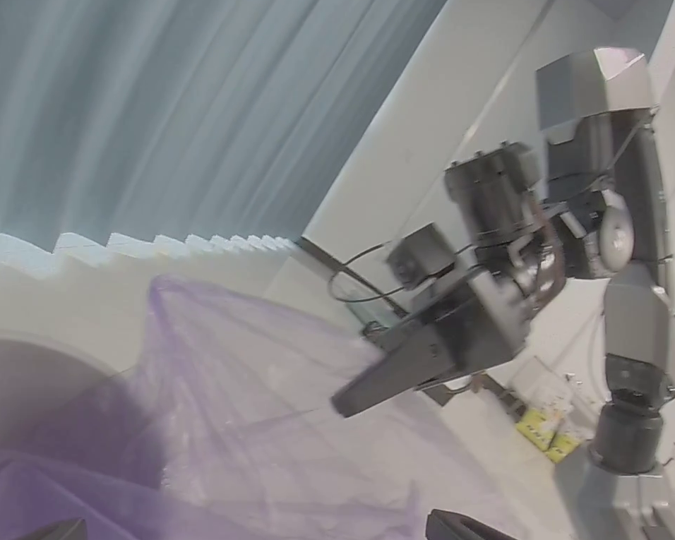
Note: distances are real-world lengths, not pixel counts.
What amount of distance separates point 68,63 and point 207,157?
0.594 meters

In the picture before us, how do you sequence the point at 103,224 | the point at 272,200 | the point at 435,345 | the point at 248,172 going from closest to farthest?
1. the point at 435,345
2. the point at 103,224
3. the point at 248,172
4. the point at 272,200

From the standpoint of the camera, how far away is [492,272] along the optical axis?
254mm

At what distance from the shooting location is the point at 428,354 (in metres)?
0.210

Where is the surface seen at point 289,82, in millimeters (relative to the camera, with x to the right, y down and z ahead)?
(-149, -703, 1319)

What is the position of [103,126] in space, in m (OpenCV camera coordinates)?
(-0.463, -0.321, 0.649)

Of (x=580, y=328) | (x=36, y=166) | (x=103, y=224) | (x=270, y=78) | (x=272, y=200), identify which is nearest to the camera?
(x=36, y=166)

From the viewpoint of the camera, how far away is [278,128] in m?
1.464

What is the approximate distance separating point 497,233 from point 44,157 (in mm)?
821

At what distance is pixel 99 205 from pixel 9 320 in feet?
1.452

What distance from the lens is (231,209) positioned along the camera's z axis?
150.7 centimetres

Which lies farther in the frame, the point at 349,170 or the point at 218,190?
the point at 349,170

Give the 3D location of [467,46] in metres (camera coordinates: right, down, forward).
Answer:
(0.965, -1.573, 2.460)

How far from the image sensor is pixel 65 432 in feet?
0.805

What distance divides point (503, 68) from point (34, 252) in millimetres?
2917

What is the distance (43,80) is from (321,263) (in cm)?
216.2

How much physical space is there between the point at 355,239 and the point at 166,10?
2.071m

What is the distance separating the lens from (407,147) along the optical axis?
2.588m

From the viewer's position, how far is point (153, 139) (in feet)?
2.759

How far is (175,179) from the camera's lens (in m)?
1.065

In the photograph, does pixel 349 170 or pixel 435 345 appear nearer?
pixel 435 345

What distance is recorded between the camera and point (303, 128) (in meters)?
1.670

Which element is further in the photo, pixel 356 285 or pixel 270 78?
pixel 356 285
